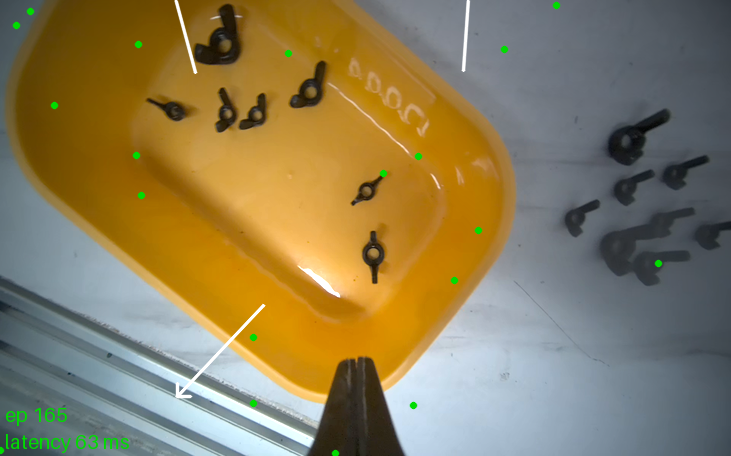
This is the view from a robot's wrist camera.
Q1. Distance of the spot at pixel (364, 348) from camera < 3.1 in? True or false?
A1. false

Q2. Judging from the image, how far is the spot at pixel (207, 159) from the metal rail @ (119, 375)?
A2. roughly 7.1 in

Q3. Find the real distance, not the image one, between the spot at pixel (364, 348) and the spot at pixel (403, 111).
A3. roughly 5.9 in

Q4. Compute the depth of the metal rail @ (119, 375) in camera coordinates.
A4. roughly 8.2 in

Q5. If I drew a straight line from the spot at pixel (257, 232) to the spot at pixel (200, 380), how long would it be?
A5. roughly 4.9 in

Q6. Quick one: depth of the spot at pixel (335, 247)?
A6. roughly 7.6 in

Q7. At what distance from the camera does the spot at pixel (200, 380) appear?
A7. roughly 8.1 in

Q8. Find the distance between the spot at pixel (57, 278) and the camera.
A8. roughly 7.9 in

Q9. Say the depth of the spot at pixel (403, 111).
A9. roughly 6.6 in

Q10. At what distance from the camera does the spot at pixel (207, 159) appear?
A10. roughly 7.4 in

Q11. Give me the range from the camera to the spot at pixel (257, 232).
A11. roughly 7.6 in

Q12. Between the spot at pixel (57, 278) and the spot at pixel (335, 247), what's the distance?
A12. roughly 8.8 in

